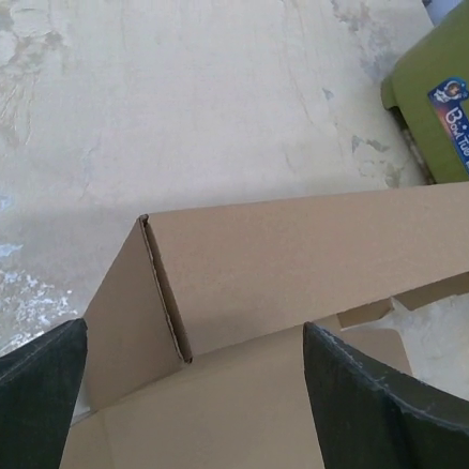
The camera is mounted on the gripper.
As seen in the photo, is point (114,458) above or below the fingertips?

below

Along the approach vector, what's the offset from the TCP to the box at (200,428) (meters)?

0.041

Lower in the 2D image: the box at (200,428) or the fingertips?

the box at (200,428)

